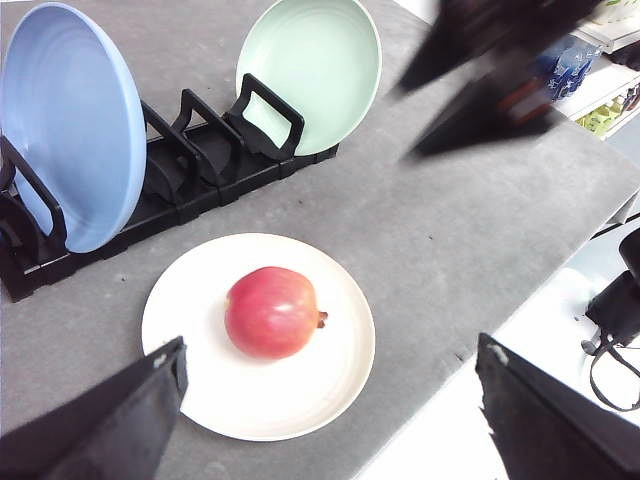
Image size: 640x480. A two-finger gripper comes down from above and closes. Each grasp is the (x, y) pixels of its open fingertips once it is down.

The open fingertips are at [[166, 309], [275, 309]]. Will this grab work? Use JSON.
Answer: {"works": false, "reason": "finger_hits_object"}

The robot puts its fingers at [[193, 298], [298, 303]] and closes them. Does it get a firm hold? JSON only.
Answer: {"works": false, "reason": "finger_hits_object"}

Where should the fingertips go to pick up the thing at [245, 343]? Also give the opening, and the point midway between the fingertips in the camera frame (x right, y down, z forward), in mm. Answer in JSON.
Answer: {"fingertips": [[219, 301], [321, 328]], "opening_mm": 90, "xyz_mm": [-53, 66, 391]}

